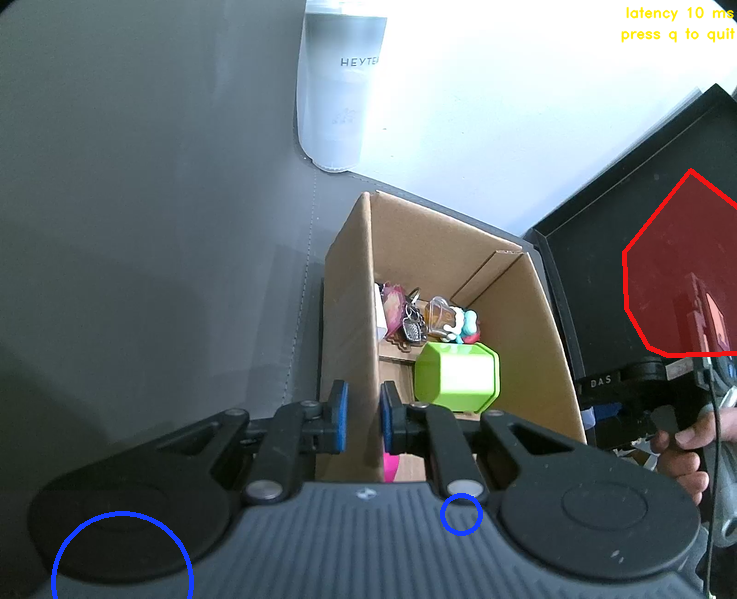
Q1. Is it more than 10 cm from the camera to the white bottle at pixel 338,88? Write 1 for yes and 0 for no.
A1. 1

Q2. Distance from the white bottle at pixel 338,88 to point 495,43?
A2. About 14.7 cm.

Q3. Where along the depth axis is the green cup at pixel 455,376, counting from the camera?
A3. About 20.4 cm.

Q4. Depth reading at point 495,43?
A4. About 21.9 cm.

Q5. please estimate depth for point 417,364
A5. About 23.0 cm.

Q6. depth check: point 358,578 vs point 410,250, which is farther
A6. Point 410,250.

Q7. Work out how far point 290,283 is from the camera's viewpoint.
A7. About 22.0 cm.

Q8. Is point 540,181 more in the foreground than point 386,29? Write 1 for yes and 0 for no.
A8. 0

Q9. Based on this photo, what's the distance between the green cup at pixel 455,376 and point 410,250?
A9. About 8.4 cm.

